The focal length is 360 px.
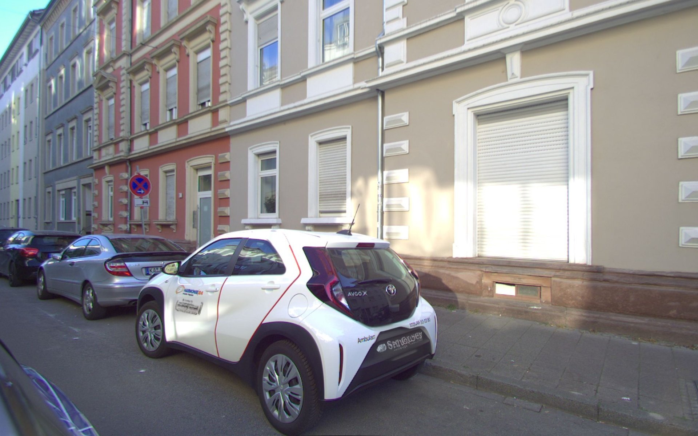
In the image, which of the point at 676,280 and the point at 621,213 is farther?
the point at 621,213

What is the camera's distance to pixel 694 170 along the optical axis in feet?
14.4

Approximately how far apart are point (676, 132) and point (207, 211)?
11.6 metres

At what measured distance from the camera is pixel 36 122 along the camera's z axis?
25.7 m

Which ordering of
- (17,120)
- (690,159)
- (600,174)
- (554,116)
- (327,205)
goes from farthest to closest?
(17,120)
(327,205)
(554,116)
(600,174)
(690,159)

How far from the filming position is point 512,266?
5.67 m

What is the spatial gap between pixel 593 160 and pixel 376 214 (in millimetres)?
3813

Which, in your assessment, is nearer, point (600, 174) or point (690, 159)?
point (690, 159)

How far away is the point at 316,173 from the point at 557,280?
5.46 m

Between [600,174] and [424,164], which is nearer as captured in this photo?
[600,174]

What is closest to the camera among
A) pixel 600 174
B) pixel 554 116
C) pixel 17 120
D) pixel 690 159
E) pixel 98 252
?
pixel 690 159

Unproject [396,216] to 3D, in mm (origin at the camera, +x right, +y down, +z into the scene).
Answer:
(1015, -3, 7008)

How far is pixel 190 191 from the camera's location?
487 inches

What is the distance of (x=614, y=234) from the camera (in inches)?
192

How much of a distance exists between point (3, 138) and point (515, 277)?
4512cm

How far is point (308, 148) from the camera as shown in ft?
29.0

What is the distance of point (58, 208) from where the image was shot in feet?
74.1

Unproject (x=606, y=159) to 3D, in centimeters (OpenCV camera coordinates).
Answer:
(360, -76, 496)

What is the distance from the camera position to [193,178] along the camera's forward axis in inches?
489

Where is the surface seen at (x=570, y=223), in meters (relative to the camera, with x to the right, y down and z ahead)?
(3.42, 0.10, 5.47)

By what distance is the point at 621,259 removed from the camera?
4.82m

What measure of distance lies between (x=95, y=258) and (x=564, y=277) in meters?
7.31

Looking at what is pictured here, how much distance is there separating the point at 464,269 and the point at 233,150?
7.65 meters
